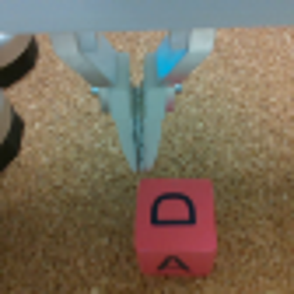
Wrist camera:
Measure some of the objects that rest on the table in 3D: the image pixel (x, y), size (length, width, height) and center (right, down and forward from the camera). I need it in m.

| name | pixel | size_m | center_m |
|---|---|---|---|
| red letter cube | [176, 229] | [0.038, 0.036, 0.033] | [0.014, 0.040, 0.180] |

